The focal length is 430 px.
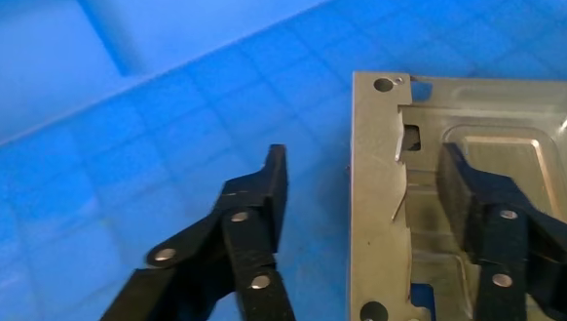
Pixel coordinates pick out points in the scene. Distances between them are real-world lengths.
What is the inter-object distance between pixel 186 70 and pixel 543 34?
271 mm

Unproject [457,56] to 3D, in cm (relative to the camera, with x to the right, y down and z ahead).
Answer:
(12.7, -7.6, 29.5)

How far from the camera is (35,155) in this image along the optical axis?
0.289 metres

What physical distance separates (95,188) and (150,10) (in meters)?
0.119

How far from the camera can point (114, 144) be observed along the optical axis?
0.285 m

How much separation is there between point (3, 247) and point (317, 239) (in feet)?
0.567

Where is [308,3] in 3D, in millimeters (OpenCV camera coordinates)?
(21, -128, 342)

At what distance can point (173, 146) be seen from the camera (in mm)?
278

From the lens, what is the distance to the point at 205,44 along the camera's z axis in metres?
0.322

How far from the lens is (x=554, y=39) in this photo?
29.5cm

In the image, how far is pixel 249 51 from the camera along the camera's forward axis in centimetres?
32.3

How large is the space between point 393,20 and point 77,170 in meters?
0.247

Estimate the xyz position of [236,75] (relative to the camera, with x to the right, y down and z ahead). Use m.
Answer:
(-0.033, -0.061, 0.309)

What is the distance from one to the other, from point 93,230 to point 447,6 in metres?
0.300

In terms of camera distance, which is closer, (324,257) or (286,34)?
(324,257)

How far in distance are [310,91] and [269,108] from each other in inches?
1.22

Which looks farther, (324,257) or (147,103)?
(147,103)

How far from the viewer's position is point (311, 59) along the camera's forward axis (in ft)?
1.018

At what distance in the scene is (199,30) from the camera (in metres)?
0.313

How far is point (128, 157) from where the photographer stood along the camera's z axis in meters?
0.278
